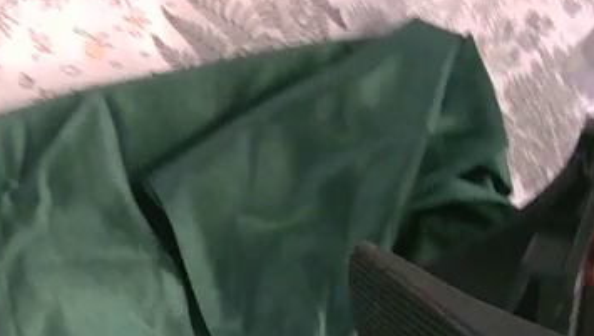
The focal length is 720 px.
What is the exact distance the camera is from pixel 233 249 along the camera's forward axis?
1.216 ft

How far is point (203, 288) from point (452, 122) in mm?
183

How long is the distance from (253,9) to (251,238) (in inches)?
5.46

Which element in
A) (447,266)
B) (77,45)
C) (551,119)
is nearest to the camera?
(77,45)

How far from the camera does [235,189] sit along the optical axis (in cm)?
37.5

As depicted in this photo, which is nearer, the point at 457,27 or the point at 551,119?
the point at 457,27

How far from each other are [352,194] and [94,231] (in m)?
0.14

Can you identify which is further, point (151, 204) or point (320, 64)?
point (320, 64)

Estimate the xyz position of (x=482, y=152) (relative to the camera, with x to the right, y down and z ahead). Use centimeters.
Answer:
(10.3, -0.9, 44.1)

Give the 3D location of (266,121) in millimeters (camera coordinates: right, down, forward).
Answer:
(-17, -25, 389)

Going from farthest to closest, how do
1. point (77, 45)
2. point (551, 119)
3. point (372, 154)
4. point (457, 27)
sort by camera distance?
point (551, 119) > point (457, 27) > point (372, 154) > point (77, 45)

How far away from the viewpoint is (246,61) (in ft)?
1.33

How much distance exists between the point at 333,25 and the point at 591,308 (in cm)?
24.8

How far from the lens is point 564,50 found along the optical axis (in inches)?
23.16

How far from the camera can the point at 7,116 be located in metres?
0.31

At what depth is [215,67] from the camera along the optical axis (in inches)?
15.51

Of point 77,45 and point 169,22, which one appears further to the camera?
point 169,22

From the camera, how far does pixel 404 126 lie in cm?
41.9

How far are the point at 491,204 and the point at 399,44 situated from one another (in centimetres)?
10.6

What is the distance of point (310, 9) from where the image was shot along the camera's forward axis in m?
0.45

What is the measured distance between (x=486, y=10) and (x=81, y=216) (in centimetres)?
34.1

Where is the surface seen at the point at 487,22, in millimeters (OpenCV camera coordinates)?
(131, -103, 542)

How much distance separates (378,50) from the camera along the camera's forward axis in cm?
43.2
